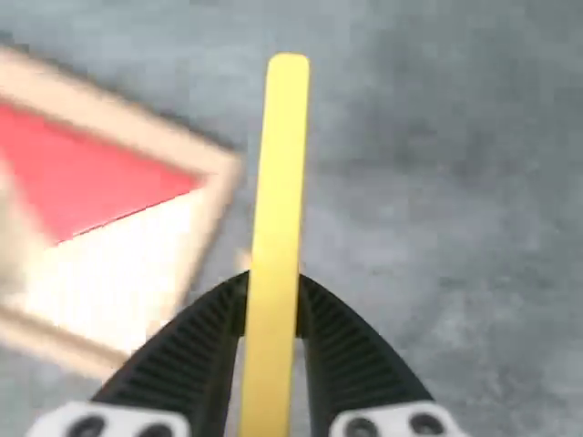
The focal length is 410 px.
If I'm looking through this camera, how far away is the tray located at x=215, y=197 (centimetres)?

16.4 cm.

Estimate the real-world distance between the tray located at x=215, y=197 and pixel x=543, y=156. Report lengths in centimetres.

13.3 cm.

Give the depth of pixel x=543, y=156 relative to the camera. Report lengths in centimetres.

16.7 cm.

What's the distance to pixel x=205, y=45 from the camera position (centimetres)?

15.7 cm.

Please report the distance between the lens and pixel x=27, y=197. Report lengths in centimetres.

16.6 cm.

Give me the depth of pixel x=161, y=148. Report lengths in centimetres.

16.3 cm.

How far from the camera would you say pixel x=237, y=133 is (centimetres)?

16.6 cm.

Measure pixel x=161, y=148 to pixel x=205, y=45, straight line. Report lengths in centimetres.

4.3 cm.

